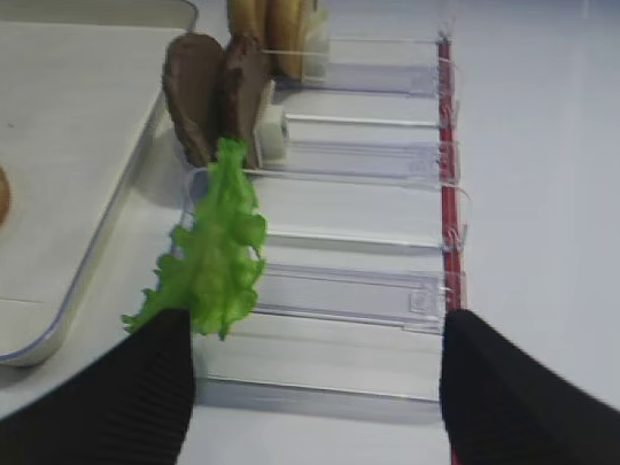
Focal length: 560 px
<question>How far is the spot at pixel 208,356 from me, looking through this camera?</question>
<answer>Somewhere near 32.6 cm.</answer>
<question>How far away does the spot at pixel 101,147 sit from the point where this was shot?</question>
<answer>43.4 cm from the camera.</answer>
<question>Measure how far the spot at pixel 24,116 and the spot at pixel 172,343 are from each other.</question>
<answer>~42.5 cm</answer>
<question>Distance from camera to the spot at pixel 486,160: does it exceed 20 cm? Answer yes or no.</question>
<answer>yes</answer>
